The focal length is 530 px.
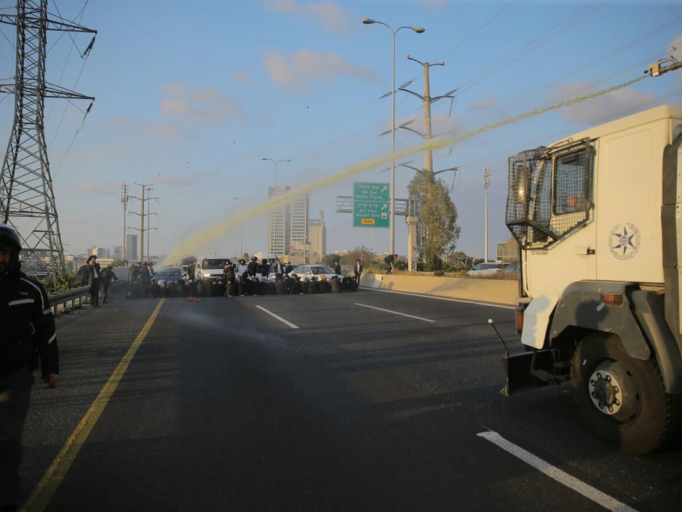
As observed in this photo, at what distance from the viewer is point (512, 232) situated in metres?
5.87

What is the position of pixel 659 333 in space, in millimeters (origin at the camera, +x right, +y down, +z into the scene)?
(2424, 586, 4048)

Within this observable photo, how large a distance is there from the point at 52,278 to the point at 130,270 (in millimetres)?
4307

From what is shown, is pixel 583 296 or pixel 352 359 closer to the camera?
pixel 583 296

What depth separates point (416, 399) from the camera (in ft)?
20.3

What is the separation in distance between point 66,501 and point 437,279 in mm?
21739

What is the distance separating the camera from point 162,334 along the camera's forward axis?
11.7 meters

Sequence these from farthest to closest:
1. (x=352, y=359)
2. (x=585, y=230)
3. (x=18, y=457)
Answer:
(x=352, y=359)
(x=585, y=230)
(x=18, y=457)

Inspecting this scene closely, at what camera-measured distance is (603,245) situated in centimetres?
485

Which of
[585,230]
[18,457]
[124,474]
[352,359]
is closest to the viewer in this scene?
[18,457]

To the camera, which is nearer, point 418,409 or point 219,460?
point 219,460

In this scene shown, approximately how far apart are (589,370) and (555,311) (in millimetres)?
642

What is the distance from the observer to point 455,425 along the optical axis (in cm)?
522

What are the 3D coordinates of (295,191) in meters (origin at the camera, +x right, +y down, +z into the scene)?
(-1.55, -2.22, 18.06)

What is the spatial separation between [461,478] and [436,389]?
104 inches

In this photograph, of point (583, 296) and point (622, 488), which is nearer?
point (622, 488)

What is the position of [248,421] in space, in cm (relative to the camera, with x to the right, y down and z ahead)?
(-94, 169, 540)

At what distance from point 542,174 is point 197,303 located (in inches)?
658

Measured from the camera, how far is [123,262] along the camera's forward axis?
73.8 metres

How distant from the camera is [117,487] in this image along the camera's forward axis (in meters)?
3.89

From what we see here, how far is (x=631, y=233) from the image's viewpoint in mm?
4549

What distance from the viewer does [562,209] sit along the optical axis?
17.5 feet

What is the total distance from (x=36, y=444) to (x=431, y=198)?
1145 inches
